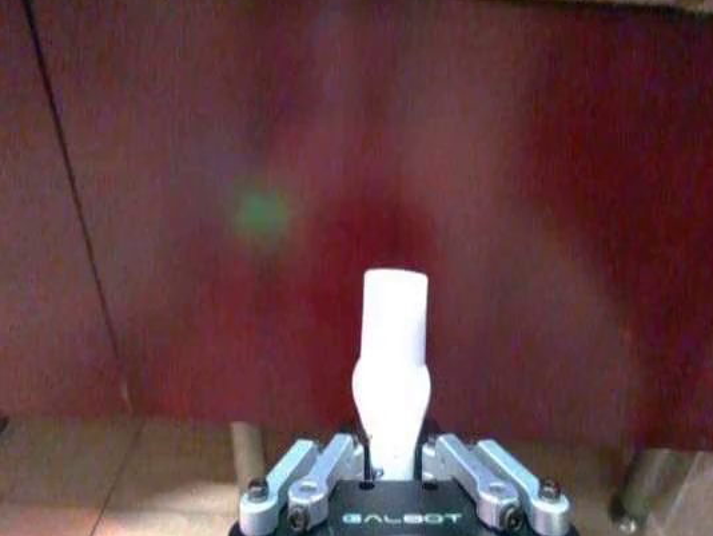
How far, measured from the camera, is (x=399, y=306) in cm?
18.7

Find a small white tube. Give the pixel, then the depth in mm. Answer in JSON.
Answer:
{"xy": [393, 349], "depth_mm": 188}

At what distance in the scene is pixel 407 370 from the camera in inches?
7.40

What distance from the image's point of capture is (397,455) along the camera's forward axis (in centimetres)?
18.4

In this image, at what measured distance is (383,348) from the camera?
0.19 metres

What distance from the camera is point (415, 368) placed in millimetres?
190
